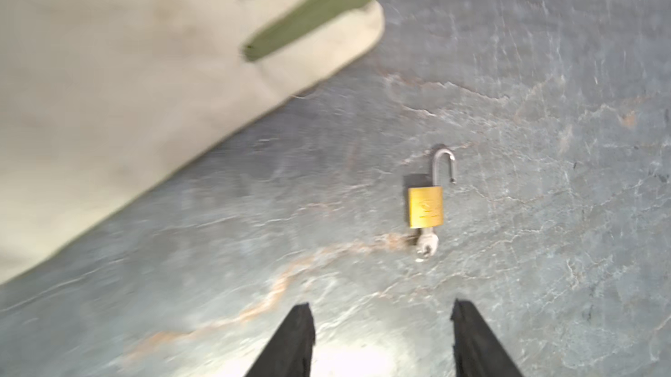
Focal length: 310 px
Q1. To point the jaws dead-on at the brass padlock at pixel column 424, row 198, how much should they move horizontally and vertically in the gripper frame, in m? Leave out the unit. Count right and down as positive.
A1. (0.033, 0.030)

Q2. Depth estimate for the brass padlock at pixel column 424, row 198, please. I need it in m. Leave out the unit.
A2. 0.201

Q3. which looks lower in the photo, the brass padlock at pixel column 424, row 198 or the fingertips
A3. the fingertips

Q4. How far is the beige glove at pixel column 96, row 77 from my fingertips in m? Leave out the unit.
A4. 0.173

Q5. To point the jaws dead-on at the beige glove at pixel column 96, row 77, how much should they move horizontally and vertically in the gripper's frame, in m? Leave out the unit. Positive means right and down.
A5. (-0.138, -0.049)

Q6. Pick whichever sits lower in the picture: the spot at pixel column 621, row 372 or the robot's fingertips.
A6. the spot at pixel column 621, row 372

